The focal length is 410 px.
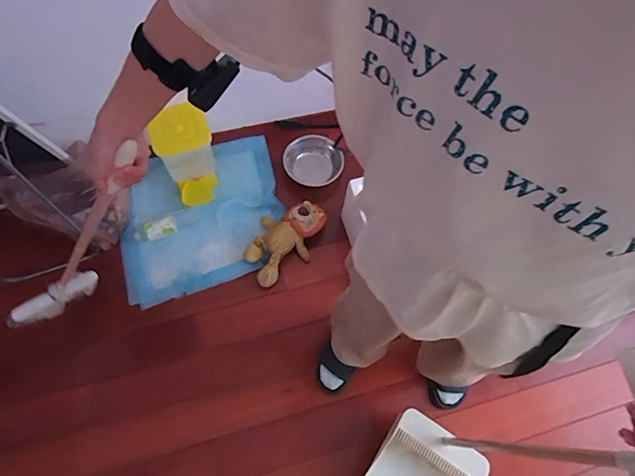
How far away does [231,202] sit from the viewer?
145.4 cm

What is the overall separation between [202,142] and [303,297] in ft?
1.926

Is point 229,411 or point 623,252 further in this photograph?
point 229,411

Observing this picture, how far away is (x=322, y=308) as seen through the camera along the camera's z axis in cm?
134.4

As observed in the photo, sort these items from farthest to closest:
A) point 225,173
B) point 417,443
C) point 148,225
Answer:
point 225,173 > point 148,225 > point 417,443

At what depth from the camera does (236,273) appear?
1356 millimetres

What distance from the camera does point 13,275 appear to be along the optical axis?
1.365m

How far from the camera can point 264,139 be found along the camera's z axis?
1.539 m

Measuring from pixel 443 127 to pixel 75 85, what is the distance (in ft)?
4.464

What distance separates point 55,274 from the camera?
1395mm

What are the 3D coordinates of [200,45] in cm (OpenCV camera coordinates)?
(-11.4, -18.8, 39.7)

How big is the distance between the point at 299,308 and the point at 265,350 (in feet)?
0.546

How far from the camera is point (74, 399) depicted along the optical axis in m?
1.196

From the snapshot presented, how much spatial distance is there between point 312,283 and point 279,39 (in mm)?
1083

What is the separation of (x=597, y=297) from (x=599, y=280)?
0.073ft

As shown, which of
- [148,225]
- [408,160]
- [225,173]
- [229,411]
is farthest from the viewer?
[225,173]

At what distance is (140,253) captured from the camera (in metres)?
1.360

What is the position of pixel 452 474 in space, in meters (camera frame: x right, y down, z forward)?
(0.344, 0.603, 1.083)

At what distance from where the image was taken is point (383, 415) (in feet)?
4.140

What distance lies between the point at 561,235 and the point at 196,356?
119.2cm

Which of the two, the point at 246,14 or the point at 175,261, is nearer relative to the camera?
the point at 246,14

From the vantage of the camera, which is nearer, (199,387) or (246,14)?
(246,14)

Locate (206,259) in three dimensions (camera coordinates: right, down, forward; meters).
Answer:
(-0.369, 0.071, 1.371)
